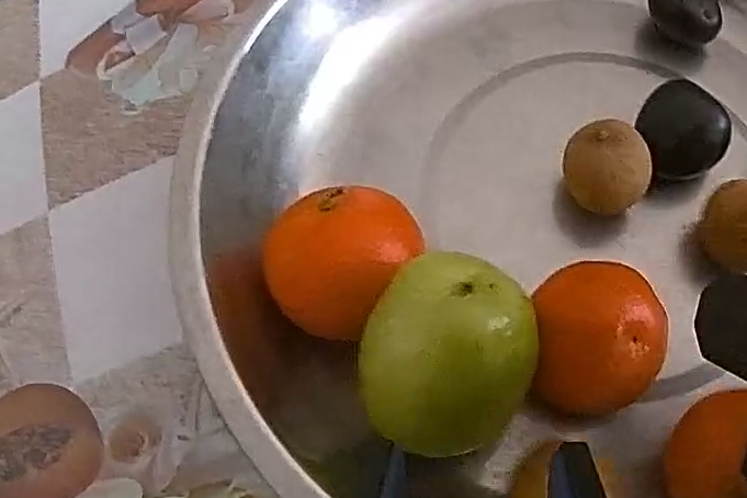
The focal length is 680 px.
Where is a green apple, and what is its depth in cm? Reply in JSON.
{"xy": [448, 343], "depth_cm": 12.9}
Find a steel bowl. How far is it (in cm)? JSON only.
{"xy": [430, 56], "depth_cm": 21.1}
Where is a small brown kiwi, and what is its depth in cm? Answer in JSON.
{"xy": [746, 219], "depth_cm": 17.3}
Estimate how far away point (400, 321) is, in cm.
13.2
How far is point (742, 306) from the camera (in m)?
0.126
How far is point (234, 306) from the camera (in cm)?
15.6
